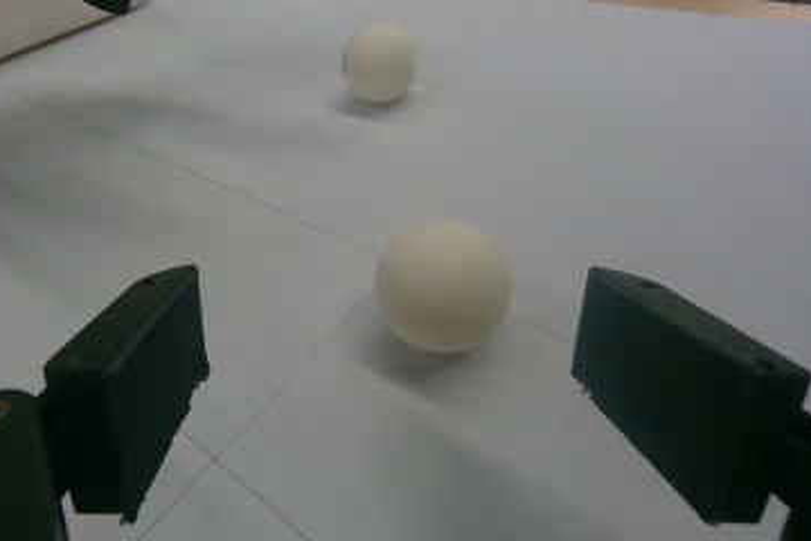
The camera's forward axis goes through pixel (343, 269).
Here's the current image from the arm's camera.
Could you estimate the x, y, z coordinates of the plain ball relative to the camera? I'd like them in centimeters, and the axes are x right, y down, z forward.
[2.6, 0.4, 13.0]

